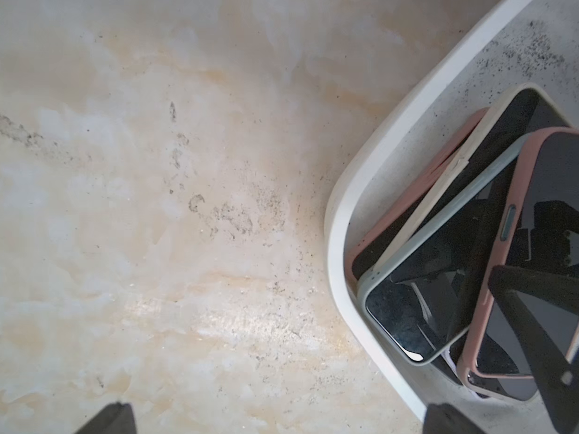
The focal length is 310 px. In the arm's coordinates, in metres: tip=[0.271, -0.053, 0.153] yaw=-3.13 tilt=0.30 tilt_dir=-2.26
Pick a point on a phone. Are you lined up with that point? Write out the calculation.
Phone: at (575, 170)
Spot straight below the gripper: (229, 257)
Error right in the image ≈ 0.200 m
Error up in the image ≈ 0.060 m
Image right, in the arm's axes = (cos(yaw), sin(yaw)) = (cos(-3.13), sin(-3.13)) = (-1.000, -0.012)
Image up, in the arm's axes = (-sin(yaw), cos(yaw)) = (0.012, -1.000)
Move = error right × image right + error up × image up = 0.200 × (-1.000, -0.012) + 0.060 × (0.012, -1.000) = (-0.199, -0.062) m
Goal = tip + move = (0.271, -0.053) + (-0.199, -0.062) = (0.072, -0.115) m
Length of the move = √((-0.199)² + (-0.062)²) = 0.208 m
Lined up (within 0.02 m)? 0.208 ≥ 0.02, so no
